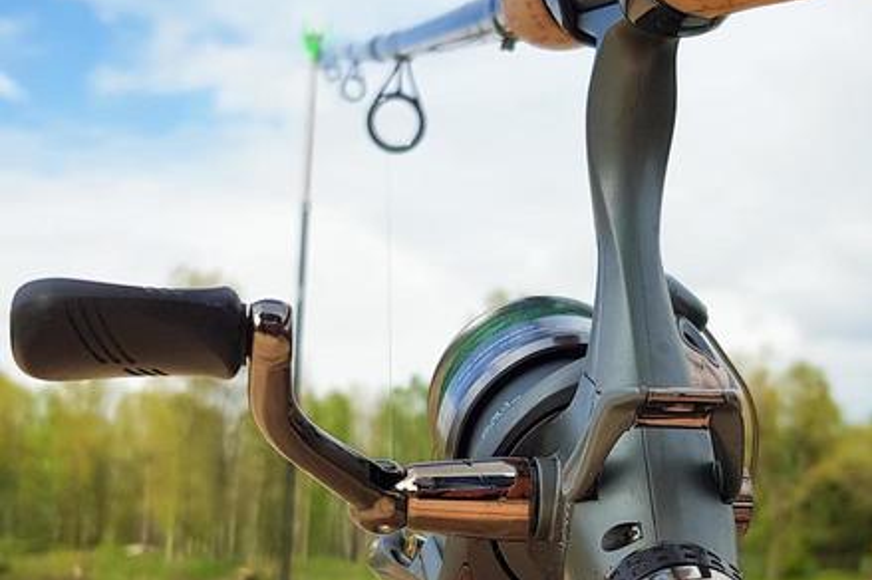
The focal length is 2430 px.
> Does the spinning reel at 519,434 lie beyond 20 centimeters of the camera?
Yes
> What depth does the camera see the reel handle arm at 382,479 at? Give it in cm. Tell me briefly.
39.3 centimeters.
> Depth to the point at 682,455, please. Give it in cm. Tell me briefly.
The camera is 38.4 centimeters from the point at 682,455.
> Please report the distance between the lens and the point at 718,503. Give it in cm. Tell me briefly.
Somewhere near 38.4 centimeters.
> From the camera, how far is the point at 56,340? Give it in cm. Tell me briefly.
I'd say 38.1 centimeters.
